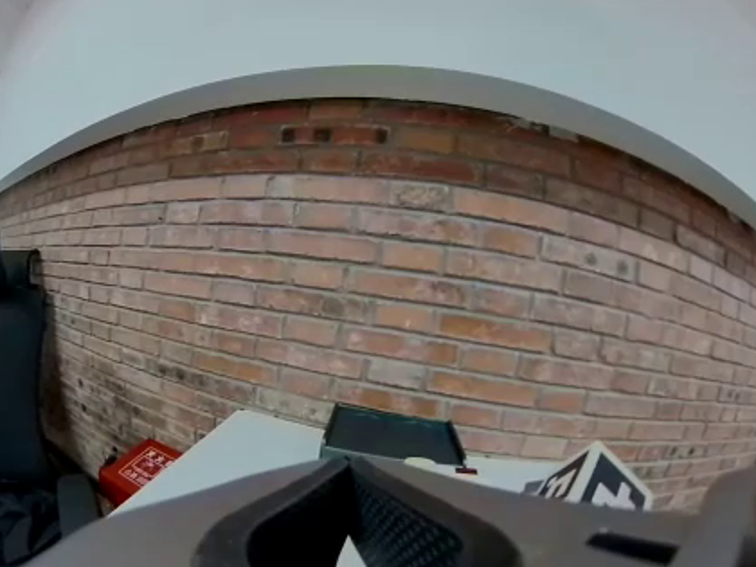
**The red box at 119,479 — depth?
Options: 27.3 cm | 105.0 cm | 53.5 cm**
53.5 cm

